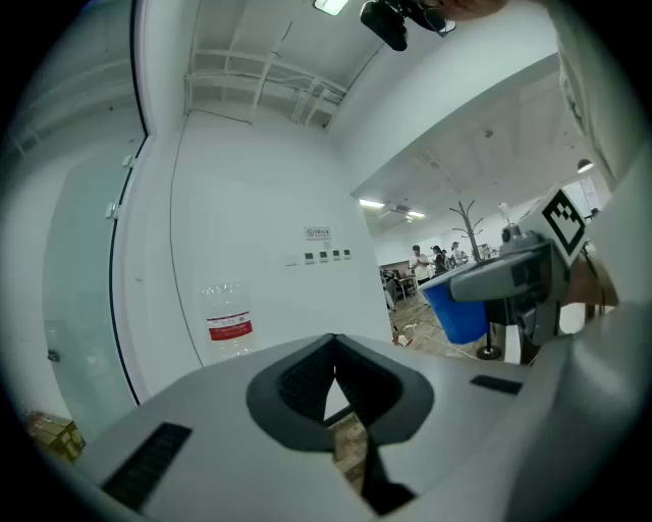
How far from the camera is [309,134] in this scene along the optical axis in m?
1.59

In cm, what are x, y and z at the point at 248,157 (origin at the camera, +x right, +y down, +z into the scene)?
(-69.2, -90.1, 111.1)

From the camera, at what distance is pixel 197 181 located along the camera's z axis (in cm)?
85.7

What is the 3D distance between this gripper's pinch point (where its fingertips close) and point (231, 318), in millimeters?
664

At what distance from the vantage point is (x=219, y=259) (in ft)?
2.85

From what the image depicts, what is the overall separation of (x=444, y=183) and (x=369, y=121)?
421.1 cm

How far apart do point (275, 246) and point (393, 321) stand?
3.05 meters

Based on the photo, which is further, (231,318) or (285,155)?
(285,155)

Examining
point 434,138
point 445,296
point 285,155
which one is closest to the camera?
point 445,296

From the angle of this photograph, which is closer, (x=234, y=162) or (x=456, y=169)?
(x=234, y=162)

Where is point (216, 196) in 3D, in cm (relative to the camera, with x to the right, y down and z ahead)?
(-80.1, -46.5, 92.5)

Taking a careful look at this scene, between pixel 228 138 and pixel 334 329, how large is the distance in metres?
1.94

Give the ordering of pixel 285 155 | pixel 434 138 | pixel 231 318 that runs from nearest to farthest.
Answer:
1. pixel 231 318
2. pixel 434 138
3. pixel 285 155

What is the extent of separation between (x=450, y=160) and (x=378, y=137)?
330.9 centimetres

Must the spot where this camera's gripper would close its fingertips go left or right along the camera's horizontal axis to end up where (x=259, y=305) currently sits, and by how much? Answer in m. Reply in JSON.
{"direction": "left", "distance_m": 0.455}

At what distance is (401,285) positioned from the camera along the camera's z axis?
4.79m

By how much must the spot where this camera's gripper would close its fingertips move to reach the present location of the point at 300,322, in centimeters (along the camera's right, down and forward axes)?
(-20.4, 39.7, 94.5)

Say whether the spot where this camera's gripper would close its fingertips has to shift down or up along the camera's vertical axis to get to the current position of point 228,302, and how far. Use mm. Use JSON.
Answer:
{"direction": "down", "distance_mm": 132}

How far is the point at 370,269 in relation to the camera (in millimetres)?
1537

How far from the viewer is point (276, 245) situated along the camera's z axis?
109.7 centimetres

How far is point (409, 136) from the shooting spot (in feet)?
3.28

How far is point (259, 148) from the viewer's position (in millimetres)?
1186

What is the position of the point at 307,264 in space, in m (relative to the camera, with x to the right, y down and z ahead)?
(-0.157, 0.033, 1.192)

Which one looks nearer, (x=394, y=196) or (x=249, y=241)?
(x=249, y=241)

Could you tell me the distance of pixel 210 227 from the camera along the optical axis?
2.856 feet

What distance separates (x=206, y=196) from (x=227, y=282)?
2.115 ft

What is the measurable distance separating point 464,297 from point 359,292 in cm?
132.4
